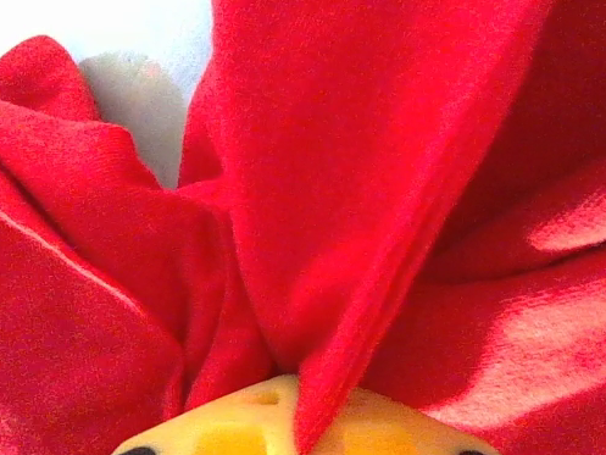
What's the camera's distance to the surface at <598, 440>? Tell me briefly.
Approximately 0.087 metres.

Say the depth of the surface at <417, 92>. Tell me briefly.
Roughly 0.084 metres.

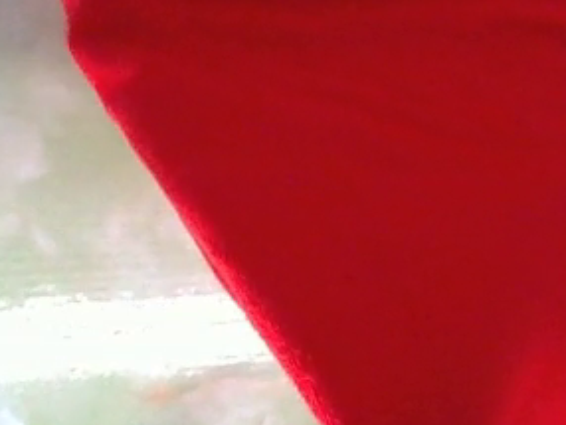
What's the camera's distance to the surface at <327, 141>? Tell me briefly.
Approximately 0.195 metres.

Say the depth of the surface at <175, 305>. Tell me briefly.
Roughly 0.232 metres.

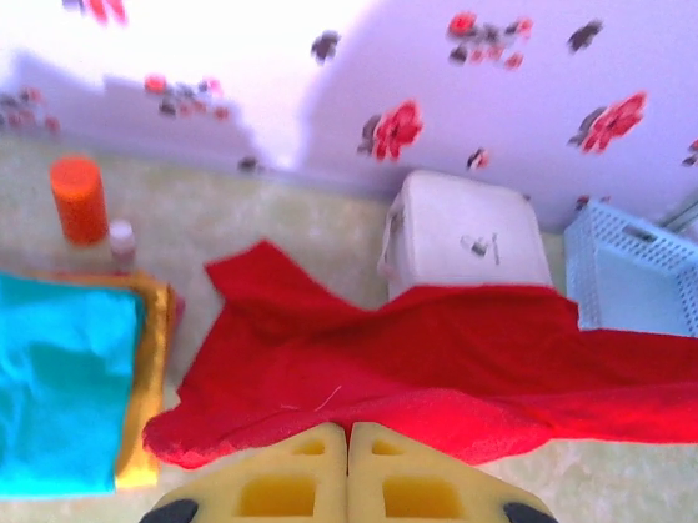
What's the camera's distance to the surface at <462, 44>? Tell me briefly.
Approximately 0.634 metres.

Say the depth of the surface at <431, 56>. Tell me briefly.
Roughly 0.646 metres.

